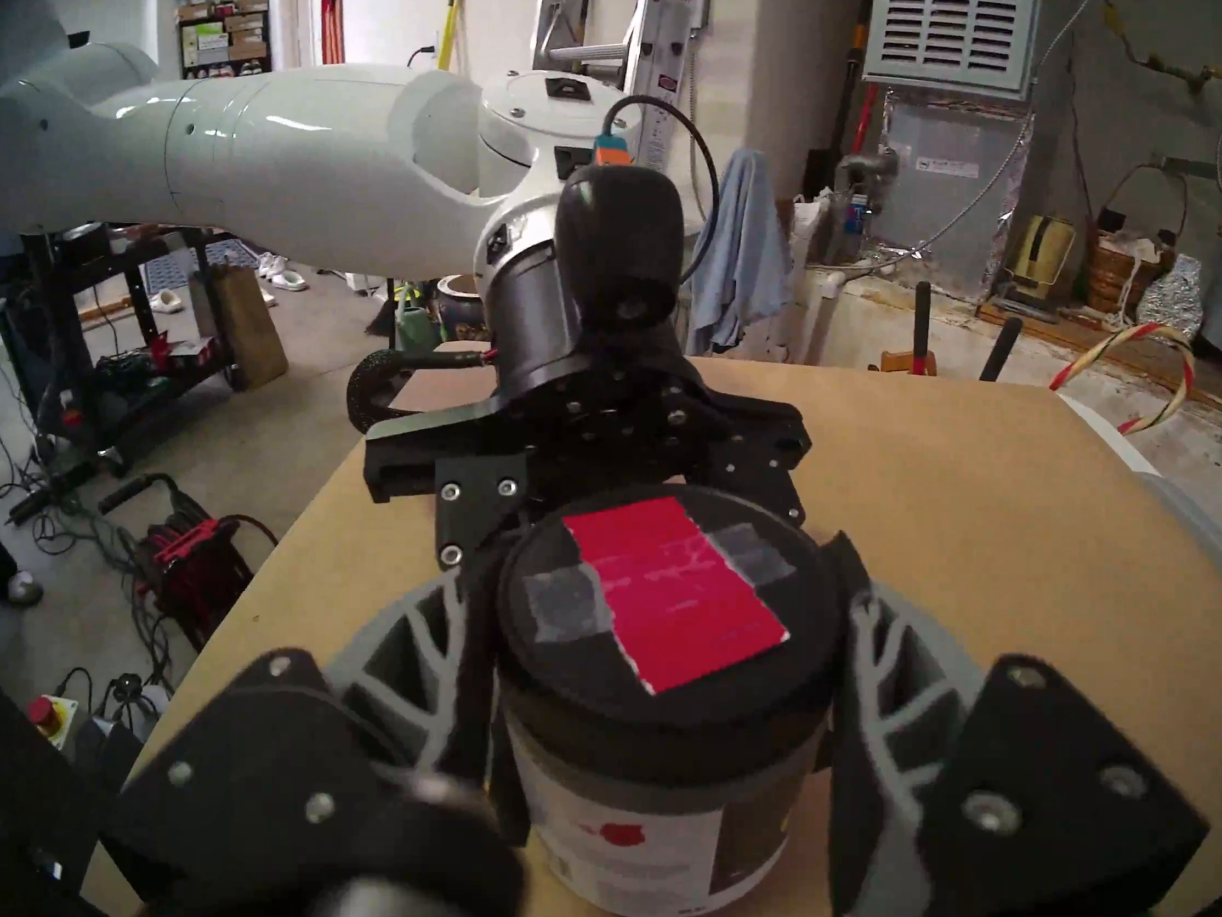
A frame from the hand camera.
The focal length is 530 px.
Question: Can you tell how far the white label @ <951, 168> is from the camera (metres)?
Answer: 1.172 m.

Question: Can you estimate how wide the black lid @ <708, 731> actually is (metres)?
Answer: 0.059 m.

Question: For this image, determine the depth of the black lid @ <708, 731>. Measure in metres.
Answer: 0.075 m.

